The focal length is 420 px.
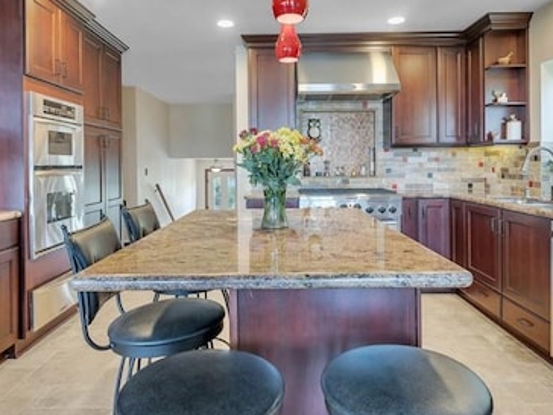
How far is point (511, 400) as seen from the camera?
7.49 ft

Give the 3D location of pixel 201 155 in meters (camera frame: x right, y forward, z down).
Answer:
(-1.64, 9.12, -1.16)

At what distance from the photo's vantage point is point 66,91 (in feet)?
10.3

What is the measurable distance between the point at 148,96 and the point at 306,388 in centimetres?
677

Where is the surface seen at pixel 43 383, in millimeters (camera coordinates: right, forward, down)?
(-1308, 2492, 972)

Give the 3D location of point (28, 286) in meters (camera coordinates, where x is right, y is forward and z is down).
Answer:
(-1.61, 2.81, 0.50)

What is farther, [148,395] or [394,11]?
[394,11]

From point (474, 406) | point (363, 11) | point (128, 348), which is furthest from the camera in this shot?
point (363, 11)

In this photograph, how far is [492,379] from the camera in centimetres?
250

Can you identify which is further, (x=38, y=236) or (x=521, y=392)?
(x=38, y=236)

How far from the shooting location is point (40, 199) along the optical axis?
2.81 metres

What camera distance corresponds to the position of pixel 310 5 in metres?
3.18

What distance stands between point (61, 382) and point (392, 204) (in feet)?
9.13

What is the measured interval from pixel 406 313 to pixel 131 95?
6.30 m

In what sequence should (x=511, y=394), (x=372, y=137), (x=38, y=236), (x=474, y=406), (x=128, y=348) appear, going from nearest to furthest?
(x=474, y=406) < (x=128, y=348) < (x=511, y=394) < (x=38, y=236) < (x=372, y=137)

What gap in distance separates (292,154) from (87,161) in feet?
8.45

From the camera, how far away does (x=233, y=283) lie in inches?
44.7

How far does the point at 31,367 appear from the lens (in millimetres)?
2695

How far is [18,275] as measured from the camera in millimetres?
2758

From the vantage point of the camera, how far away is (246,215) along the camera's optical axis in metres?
2.42

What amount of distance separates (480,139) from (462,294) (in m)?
1.43

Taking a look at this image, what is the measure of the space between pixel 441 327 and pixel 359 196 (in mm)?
1221
